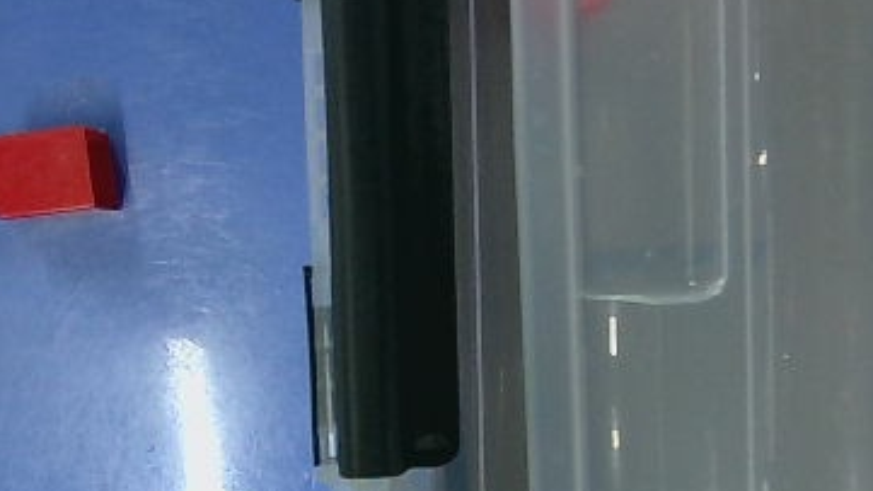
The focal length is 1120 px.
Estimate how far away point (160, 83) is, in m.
0.45
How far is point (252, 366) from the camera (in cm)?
46.1
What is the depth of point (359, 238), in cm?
28.2
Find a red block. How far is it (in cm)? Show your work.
Position in the image: (39, 172)
Edges: (30, 133), (37, 214)
Size in the image = √((37 - 30)² + (214 - 133)²) = 81 px
True size ≈ 3.1 cm
Depth = focal length × true size / size in the image = 1120 × 3.1 / 81 = 42.9 cm
